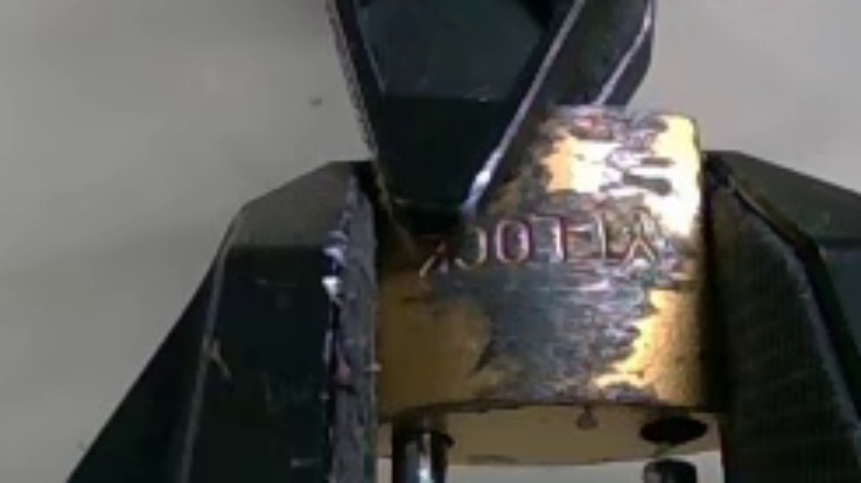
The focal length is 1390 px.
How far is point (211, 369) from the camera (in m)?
0.07
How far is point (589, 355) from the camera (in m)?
0.09
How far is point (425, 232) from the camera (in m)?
0.09
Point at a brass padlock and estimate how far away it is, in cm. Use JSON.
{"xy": [540, 327], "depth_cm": 8.9}
